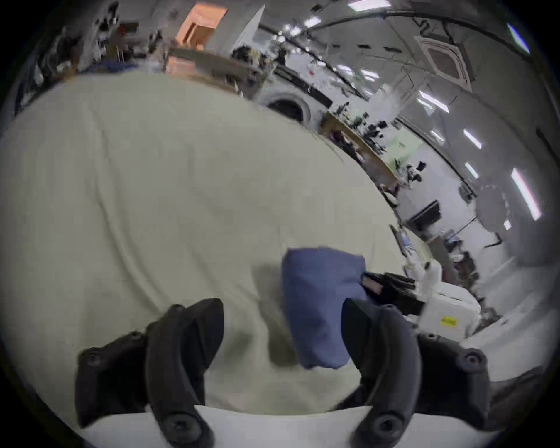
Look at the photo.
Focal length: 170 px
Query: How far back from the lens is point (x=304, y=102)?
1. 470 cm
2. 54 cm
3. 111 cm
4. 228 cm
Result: 3
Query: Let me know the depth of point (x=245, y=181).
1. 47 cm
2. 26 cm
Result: 2
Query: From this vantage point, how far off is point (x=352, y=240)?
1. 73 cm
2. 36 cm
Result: 2
